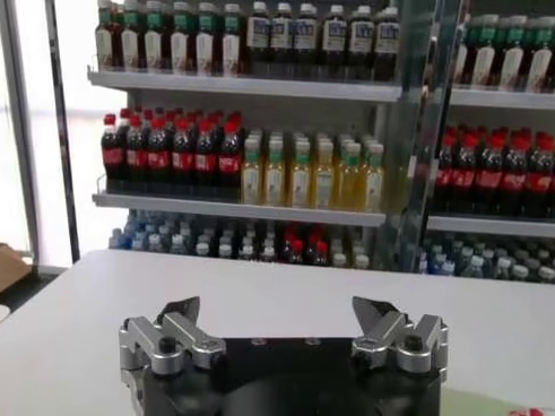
Of the point at (55, 240) and the point at (512, 337), the camera is closer to the point at (512, 337).
The camera is separated from the point at (216, 275) by 55 centimetres.
From the lens, the point at (350, 259) is about 124 centimetres away.
From the lens, the point at (426, 242) is about 135 centimetres away.
The image puts the point at (295, 33) at a depth of 103 centimetres.
The range from the camera to the point at (126, 40) is 103 centimetres.
